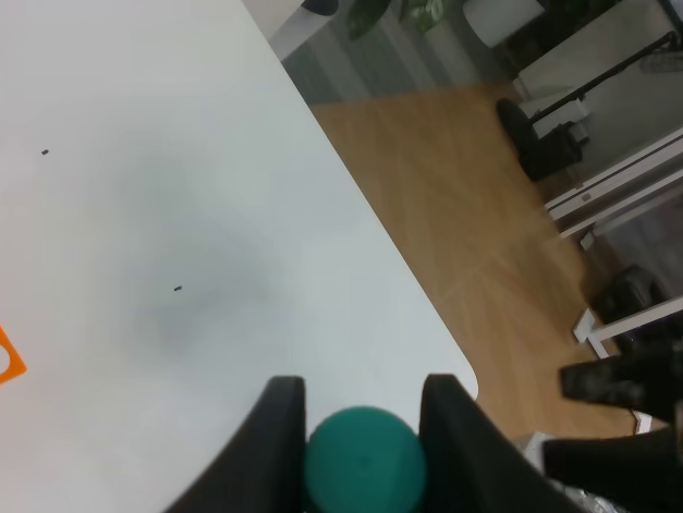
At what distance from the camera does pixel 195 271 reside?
18.58 inches

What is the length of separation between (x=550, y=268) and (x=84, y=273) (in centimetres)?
210.5

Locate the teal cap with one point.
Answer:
[364,460]

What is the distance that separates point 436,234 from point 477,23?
136.6cm

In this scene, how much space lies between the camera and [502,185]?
2.332 metres

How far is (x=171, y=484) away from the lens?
38.4 cm

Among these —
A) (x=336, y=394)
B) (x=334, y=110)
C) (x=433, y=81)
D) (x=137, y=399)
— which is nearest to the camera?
(x=137, y=399)

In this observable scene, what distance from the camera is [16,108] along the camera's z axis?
0.434 meters

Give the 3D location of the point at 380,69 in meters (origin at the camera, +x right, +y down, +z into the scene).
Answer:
(0.121, -0.576, 2.043)

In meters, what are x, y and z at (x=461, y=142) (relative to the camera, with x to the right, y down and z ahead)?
(0.405, -0.387, 2.238)

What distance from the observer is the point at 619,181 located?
254.7cm

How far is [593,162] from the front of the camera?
8.962 ft

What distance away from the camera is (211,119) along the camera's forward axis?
0.558 m

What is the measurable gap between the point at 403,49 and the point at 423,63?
0.344 ft

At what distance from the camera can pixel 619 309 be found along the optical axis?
105.66 inches

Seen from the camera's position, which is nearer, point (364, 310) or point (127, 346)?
point (127, 346)

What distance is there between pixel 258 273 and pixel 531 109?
2.554 meters
